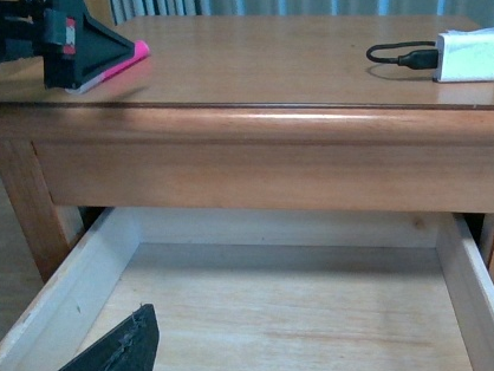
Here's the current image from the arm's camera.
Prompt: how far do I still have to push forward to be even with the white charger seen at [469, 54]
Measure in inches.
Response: 12.2 in

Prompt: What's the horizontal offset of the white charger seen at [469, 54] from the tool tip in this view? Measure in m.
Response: 0.123 m to the right

